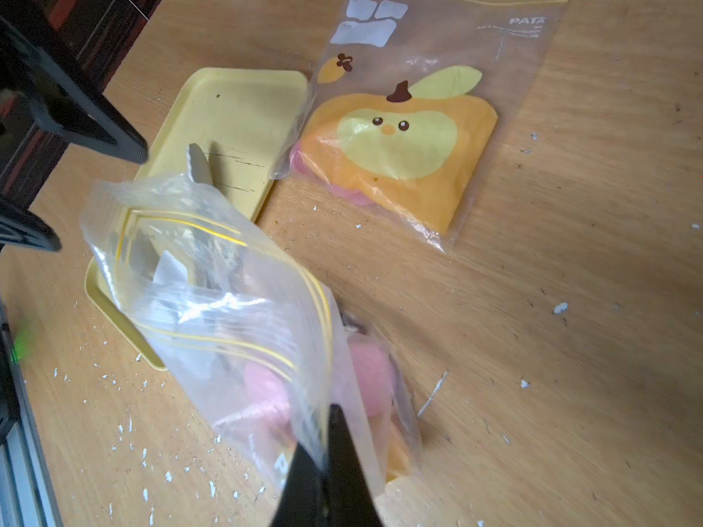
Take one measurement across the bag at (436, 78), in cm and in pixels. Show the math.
True size ≈ 16.8 cm
Opposite edges: (333, 33), (513, 112)
Size in the image = √((513 - 333)² + (112 - 33)²) = 197 px
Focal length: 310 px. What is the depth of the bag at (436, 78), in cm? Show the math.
Depth = focal length · true size / size in the image = 310 · 16.8 / 197 = 26.4 cm
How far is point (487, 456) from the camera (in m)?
0.169
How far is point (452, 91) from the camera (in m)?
0.226
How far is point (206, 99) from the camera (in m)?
0.411
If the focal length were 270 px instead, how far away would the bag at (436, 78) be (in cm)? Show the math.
Depth = focal length · true size / size in the image = 270 · 16.8 / 197 = 23.0 cm
